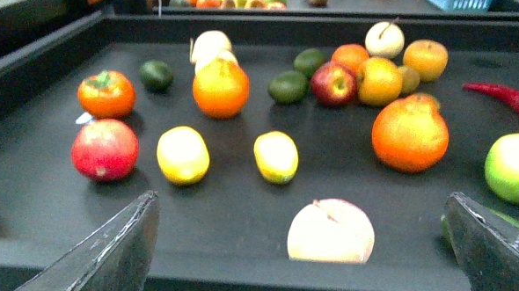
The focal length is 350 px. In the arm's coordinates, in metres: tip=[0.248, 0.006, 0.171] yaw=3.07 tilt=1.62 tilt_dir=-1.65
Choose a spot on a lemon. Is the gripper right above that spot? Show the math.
Lemon: at (276, 157)
Spot straight below the gripper: below the image
Offset right in the image ≈ -0.006 m
Offset up in the image ≈ 0.307 m
Image right, in the arm's axes = (cos(yaw), sin(yaw)) = (cos(3.07), sin(3.07)) = (-0.997, 0.072)
Image up, in the arm's axes = (-sin(yaw), cos(yaw)) = (-0.072, -0.997)
Move = offset right × image right + offset up × image up = -0.006 × (-0.997, 0.072) + 0.307 × (-0.072, -0.997) = (-0.016, -0.307) m
New position = tip + move = (0.248, 0.006) + (-0.016, -0.307) = (0.232, -0.301) m
Length of the move = √((-0.016)² + (-0.307)²) = 0.307 m
Lined up (within 0.02 m)? 0.307 ≥ 0.02, so no
